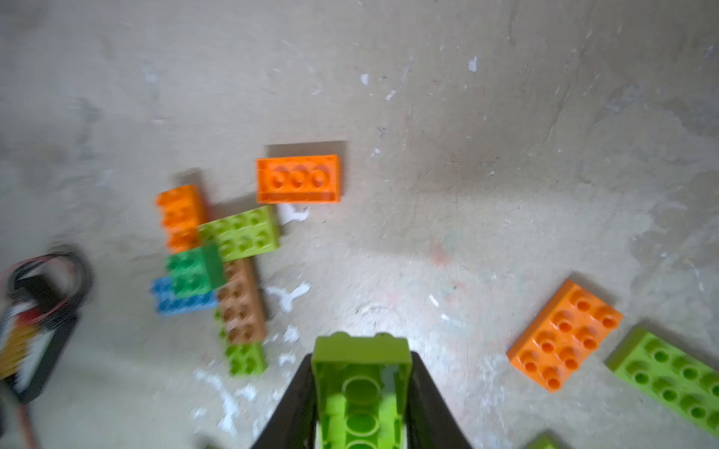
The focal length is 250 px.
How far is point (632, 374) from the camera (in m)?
0.153
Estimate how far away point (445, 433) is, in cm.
6.1
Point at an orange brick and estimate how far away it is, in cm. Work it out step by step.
Pixel: (578, 320)
Endpoints: (530, 378), (596, 297)
Apparent span = √((596 − 530)² + (378 − 297)²) = 104 px
Actual span ≈ 6.4 cm
Distance = focal length × actual span / apparent span = 250 × 6.4 / 104 = 15.4 cm
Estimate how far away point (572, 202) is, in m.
0.161
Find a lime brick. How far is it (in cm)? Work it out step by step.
Pixel: (245, 234)
Endpoints: (215, 243), (277, 225)
Apparent span = √((277 − 215)² + (243 − 225)²) = 65 px
Actual span ≈ 5.4 cm
Distance = focal length × actual span / apparent span = 250 × 5.4 / 65 = 20.8 cm
